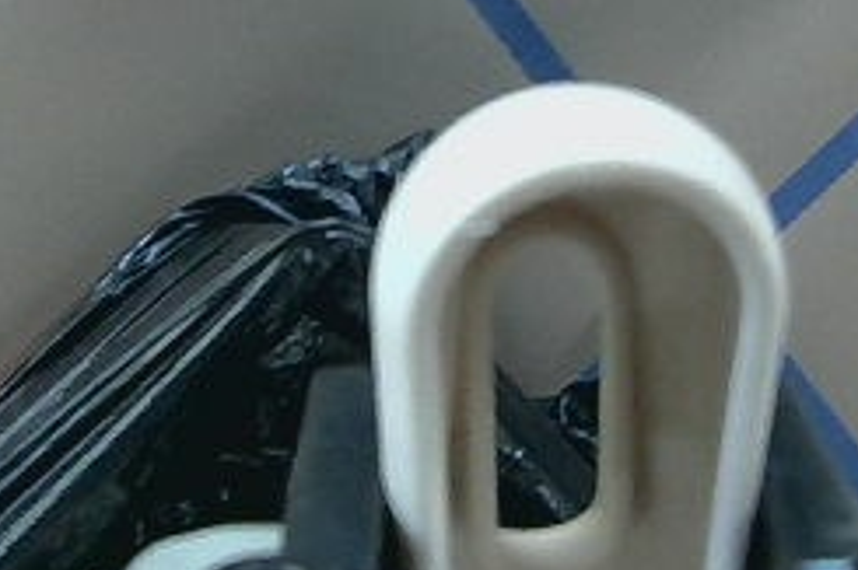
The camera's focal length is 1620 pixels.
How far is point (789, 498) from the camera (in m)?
0.131
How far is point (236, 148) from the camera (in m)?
0.377
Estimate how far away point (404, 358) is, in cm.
13.1
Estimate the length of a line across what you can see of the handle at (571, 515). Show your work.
True size ≈ 3.0 cm
Opposite edges: (393, 515), (751, 515)
Size in the image = 751 - 393 = 358 px
